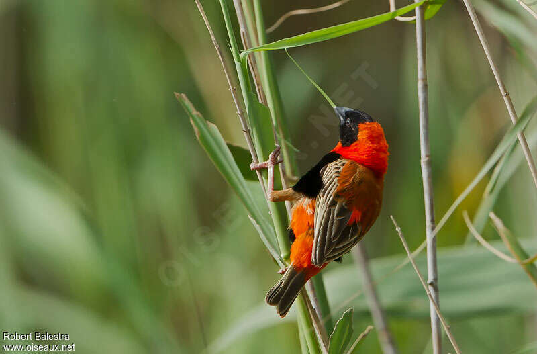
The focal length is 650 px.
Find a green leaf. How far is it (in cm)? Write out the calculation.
Pixel: (227, 170)
Edge pixels: (178, 93), (280, 261)
Size in pixels = sqrt((280 - 178)^2 + (261 - 93)^2) = 197 px
Real size ≈ 9.9 cm
Distance from the camera = focal length * real size / size in pixels = 650 * 9.9 / 197 = 32.7 cm
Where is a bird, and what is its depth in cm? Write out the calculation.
Pixel: (331, 201)
Edge pixels: (278, 312), (371, 119)
Size in pixels = sqrt((371 - 278)^2 + (312 - 119)^2) = 214 px
Real size ≈ 11.1 cm
Distance from the camera = focal length * real size / size in pixels = 650 * 11.1 / 214 = 33.7 cm
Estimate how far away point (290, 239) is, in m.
0.339
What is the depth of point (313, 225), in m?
0.332
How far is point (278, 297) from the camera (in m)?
0.321
